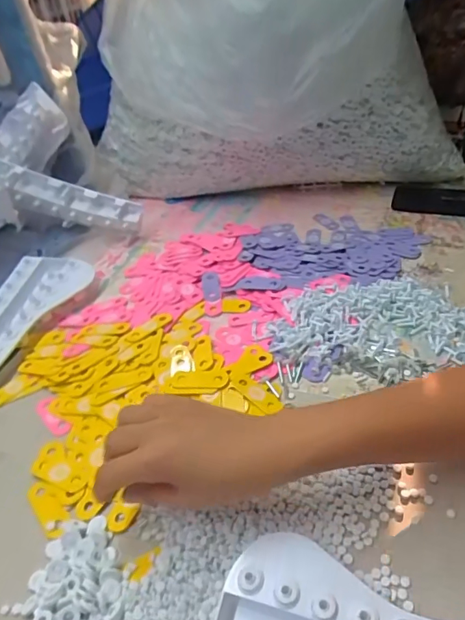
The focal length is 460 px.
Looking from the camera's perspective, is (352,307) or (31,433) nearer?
(31,433)

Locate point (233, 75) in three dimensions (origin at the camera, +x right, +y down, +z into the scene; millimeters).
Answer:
(5, -321, 647)

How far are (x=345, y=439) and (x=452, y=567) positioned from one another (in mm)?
140

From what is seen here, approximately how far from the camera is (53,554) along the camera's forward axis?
0.404m

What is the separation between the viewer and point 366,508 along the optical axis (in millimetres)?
381

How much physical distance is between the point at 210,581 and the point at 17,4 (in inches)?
28.27

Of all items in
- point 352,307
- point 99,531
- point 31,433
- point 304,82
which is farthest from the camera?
point 304,82

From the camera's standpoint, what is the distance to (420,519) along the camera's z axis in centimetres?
36.3

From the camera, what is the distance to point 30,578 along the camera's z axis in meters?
0.395

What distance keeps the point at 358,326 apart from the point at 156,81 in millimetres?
468

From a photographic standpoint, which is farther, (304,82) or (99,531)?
(304,82)

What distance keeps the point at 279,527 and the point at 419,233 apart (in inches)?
20.21

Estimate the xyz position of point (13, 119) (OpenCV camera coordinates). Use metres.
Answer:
(-0.314, -0.276, 0.724)

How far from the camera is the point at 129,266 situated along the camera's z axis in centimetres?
74.1

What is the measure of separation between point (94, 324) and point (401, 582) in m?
0.463

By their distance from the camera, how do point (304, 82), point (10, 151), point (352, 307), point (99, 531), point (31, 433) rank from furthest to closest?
point (10, 151), point (304, 82), point (352, 307), point (31, 433), point (99, 531)

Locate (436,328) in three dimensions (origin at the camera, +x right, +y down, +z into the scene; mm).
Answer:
(247, 23, 529)

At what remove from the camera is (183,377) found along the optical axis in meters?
0.521

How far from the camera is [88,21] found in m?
1.355

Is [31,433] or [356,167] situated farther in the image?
[356,167]

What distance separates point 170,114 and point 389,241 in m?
0.379

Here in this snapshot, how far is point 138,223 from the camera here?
30.15 inches

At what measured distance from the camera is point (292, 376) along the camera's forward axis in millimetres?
512
